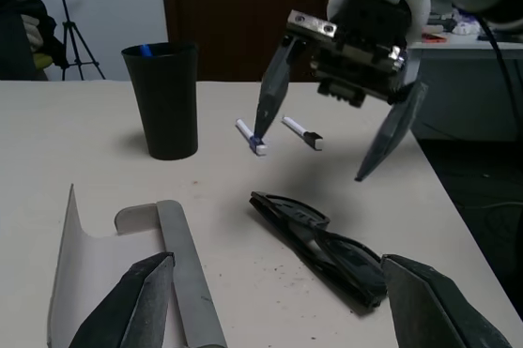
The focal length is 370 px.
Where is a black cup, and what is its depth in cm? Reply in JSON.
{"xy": [164, 76], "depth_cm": 36.3}
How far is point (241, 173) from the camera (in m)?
0.392
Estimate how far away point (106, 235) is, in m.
0.308
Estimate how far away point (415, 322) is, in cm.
9.5
